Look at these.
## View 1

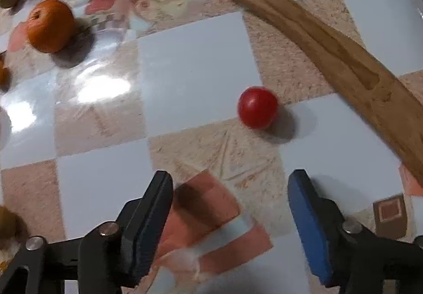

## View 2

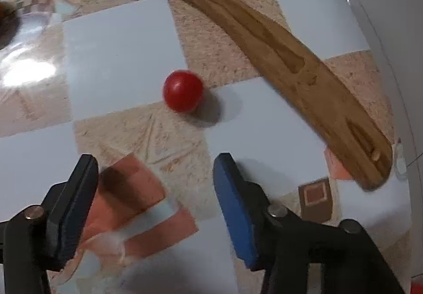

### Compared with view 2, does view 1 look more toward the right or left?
left

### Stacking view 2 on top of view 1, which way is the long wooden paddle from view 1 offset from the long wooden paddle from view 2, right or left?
right

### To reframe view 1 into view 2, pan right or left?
right

